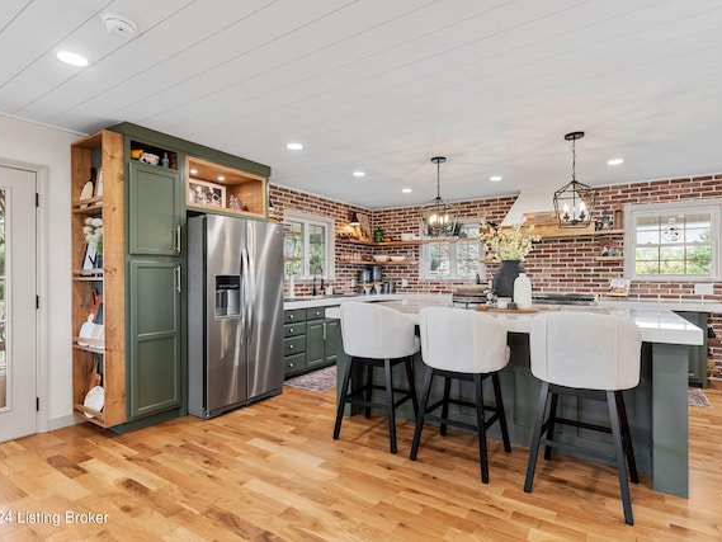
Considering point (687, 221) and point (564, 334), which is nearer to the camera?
point (564, 334)

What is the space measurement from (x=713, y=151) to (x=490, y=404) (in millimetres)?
3249

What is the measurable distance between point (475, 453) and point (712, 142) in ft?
11.1

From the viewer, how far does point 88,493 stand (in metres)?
2.33

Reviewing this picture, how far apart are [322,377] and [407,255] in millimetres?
2856

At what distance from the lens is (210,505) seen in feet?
7.17

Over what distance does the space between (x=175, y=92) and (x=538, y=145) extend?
292 centimetres

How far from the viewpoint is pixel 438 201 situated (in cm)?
380

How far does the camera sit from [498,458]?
263 centimetres

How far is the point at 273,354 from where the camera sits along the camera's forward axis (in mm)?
4057

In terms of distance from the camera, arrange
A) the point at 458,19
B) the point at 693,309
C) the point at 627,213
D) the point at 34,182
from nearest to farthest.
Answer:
1. the point at 458,19
2. the point at 34,182
3. the point at 693,309
4. the point at 627,213

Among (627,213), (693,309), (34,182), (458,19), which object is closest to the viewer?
(458,19)

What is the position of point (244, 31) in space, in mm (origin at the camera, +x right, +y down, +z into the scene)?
(-557, -1146, 1941)

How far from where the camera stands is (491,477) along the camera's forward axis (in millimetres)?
2395

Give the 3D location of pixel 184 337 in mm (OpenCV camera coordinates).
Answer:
(-1561, 585, 3615)

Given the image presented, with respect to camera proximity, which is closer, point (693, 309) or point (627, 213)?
point (693, 309)

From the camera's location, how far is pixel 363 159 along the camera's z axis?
4055mm

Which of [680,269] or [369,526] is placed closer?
[369,526]

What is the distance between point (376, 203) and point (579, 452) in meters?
5.01

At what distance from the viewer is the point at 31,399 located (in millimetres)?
3192

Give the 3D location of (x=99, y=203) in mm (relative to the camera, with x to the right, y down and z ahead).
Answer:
(-2027, -522, 3184)

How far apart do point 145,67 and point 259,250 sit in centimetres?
189

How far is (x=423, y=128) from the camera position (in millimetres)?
3204
